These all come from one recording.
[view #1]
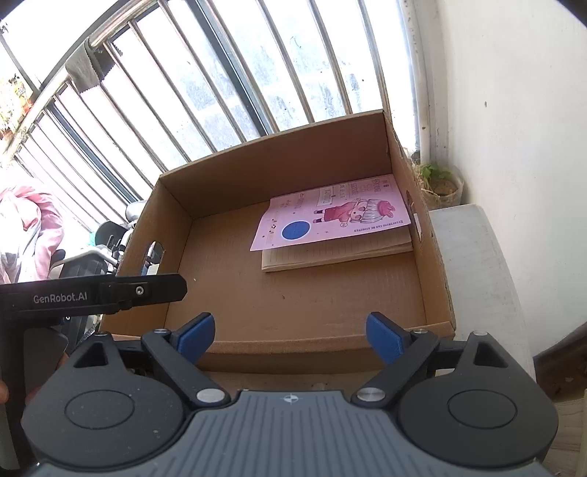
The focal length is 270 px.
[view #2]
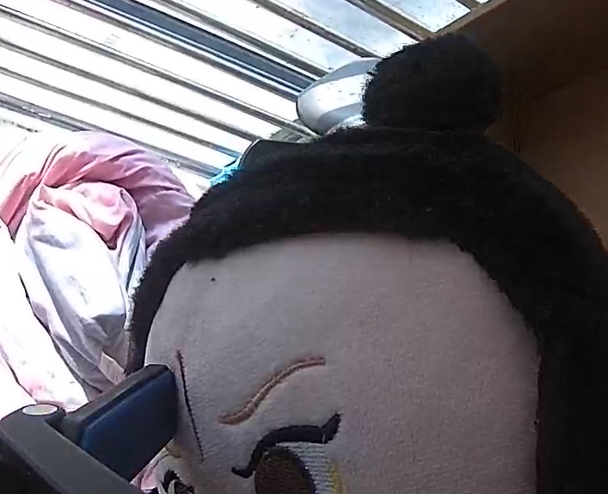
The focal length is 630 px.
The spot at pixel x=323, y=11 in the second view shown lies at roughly 102.9 cm from the camera.
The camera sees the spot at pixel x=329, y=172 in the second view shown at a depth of 11.3 cm.
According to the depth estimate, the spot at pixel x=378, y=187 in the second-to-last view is 38.8 cm from the camera.
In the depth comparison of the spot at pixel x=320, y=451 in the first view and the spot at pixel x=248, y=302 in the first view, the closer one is the spot at pixel x=320, y=451 in the first view.
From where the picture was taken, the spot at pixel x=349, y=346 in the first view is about 18.9 cm away.
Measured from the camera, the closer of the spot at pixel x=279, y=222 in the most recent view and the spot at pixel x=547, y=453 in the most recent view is the spot at pixel x=547, y=453 in the most recent view.
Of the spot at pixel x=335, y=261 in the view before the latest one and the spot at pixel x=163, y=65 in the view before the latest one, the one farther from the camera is the spot at pixel x=163, y=65 in the view before the latest one.
